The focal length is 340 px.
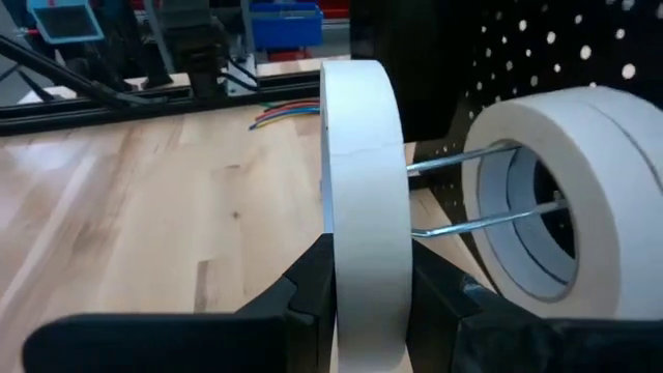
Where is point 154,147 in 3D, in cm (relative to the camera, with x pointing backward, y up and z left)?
(-49.5, 6.1, 26.5)

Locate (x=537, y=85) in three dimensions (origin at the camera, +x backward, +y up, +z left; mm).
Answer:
(-199, 62, -123)

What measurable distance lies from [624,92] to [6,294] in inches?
19.07

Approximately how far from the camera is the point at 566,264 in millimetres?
176

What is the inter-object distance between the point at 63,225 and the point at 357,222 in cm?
43.6

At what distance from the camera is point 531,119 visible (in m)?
0.135

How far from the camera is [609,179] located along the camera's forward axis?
0.110 metres

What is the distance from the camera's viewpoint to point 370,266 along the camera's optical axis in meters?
0.079

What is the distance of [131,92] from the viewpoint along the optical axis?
590mm

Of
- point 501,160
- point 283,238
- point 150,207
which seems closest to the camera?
point 501,160

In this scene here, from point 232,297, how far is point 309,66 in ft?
1.774

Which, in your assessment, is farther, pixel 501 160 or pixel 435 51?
pixel 435 51

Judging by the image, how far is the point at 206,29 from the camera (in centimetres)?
49.6

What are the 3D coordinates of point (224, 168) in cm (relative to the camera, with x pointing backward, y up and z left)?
(-45.1, 2.7, 14.6)

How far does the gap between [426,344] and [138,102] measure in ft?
2.007

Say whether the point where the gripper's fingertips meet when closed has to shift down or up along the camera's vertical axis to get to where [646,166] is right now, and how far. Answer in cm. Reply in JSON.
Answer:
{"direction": "up", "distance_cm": 2.6}

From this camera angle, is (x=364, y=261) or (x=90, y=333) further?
(x=364, y=261)

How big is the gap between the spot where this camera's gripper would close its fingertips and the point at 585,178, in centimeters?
8.0

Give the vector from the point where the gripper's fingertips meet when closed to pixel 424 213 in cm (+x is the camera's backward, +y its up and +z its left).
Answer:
(-26.8, -1.0, -9.3)

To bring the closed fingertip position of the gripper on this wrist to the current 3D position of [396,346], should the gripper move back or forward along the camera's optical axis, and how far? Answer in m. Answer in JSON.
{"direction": "back", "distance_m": 0.022}

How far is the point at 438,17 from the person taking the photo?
0.206 metres

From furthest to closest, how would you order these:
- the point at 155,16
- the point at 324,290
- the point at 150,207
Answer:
the point at 155,16
the point at 150,207
the point at 324,290

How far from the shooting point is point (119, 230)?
371mm

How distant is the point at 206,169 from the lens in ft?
1.478

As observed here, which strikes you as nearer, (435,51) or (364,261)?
(364,261)

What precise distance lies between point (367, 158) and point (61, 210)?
460 millimetres

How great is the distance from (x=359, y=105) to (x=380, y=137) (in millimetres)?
12
